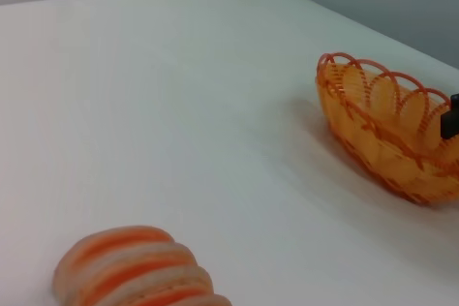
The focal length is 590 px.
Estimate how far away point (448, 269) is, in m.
0.376
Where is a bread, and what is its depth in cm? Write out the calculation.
Location: (140, 272)
Edge pixels: (55, 271), (205, 271)
Size in the image = 205 - 55 = 150 px
Actual size ≈ 6.0 cm
Distance = focal length * actual size / size in the image = 590 * 6.0 / 150 = 23.6 cm
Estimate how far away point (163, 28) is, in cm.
57.7
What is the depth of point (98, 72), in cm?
45.1
